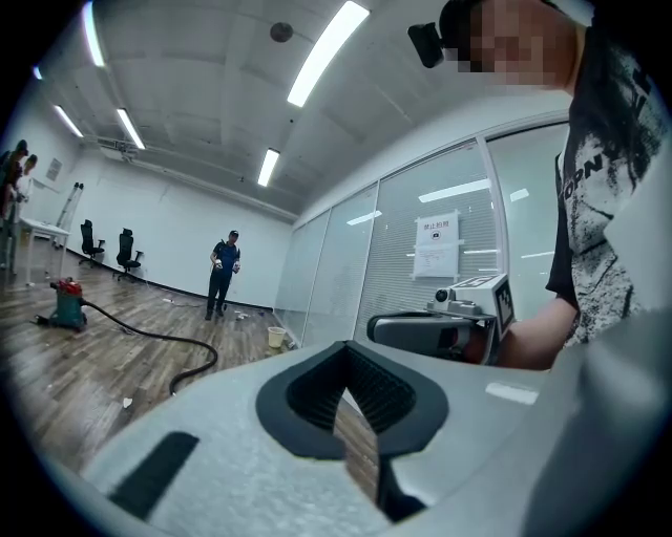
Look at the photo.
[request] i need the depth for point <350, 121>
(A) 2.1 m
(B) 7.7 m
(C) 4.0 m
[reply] (A) 2.1 m
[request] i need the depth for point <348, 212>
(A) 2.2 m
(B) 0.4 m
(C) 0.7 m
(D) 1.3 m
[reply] (A) 2.2 m
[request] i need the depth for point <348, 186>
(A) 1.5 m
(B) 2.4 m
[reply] (B) 2.4 m
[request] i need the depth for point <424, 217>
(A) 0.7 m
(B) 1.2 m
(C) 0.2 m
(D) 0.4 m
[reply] (B) 1.2 m
